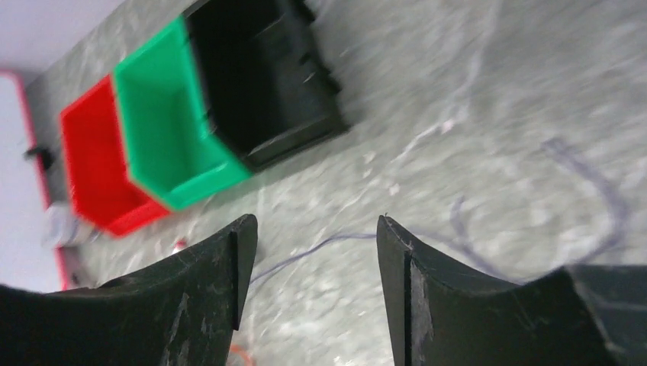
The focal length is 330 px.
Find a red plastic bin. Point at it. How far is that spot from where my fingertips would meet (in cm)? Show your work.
Where the fingertips would meet: pixel (316, 223), depth ≈ 14.9 cm
Red plastic bin: pixel (111, 202), depth ≈ 44.3 cm
Forward = object depth - fingertip depth = 44.3 - 14.9 = 29.4 cm
Right of the fingertips ≈ -28.9 cm
Down from the fingertips ≈ 1.0 cm
Distance = sqrt(forward^2 + right^2 + down^2) = sqrt(29.4^2 + (-28.9)^2 + 1.0^2) = 41.2 cm
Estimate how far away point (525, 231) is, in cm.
26.7
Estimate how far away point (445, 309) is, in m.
0.062
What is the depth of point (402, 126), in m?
0.316
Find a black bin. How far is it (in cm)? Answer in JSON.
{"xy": [270, 89], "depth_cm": 38.4}
